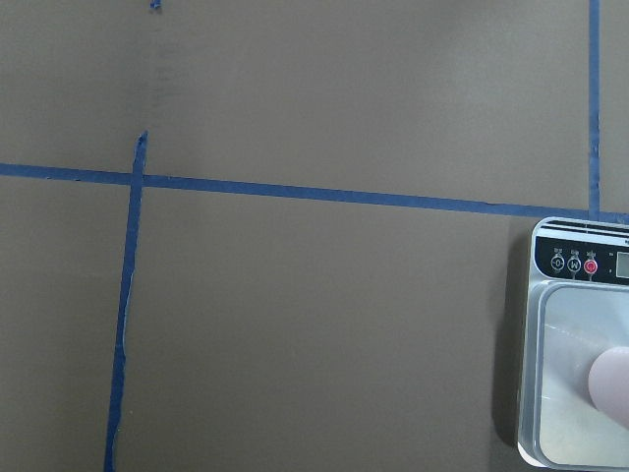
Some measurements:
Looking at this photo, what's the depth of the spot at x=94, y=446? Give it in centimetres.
Roughly 36.5 centimetres.
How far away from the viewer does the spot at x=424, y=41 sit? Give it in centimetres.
Roughly 41.0 centimetres.
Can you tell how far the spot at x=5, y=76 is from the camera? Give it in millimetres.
Roughly 380 millimetres.
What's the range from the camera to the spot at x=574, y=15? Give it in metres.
Roughly 0.423 metres.
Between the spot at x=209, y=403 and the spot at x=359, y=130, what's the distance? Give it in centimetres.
Roughly 26.3 centimetres.
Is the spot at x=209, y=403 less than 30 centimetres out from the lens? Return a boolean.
False
